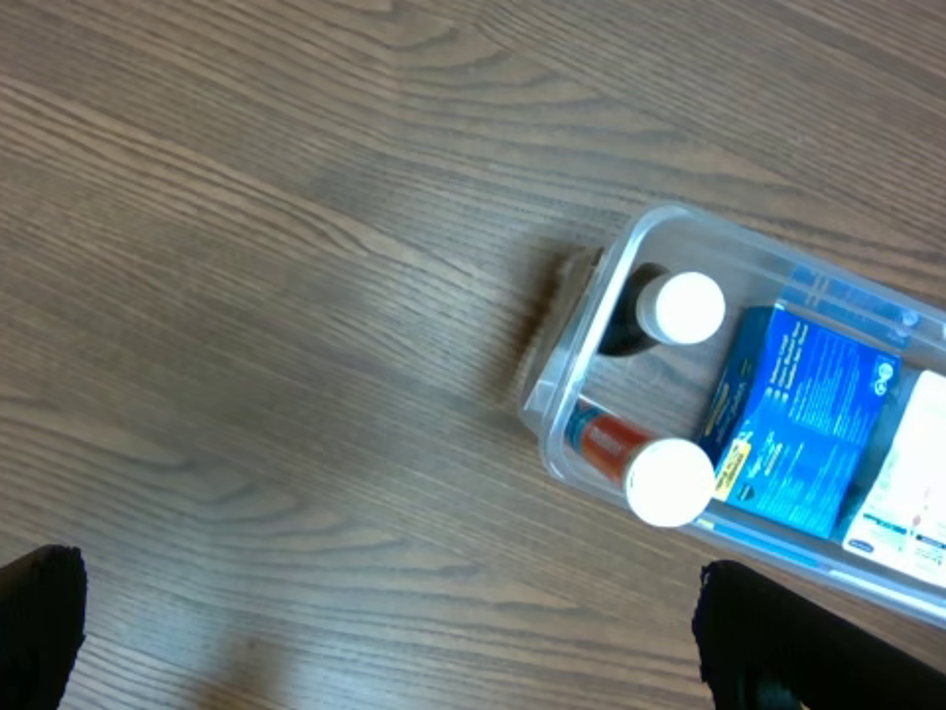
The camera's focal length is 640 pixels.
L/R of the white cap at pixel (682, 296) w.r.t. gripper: Right
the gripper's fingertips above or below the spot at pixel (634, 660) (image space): Above
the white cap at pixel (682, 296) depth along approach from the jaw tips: 0.173m
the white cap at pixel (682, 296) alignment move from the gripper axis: Right by 0.120m and down by 0.020m
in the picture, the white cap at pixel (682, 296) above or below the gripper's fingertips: Above
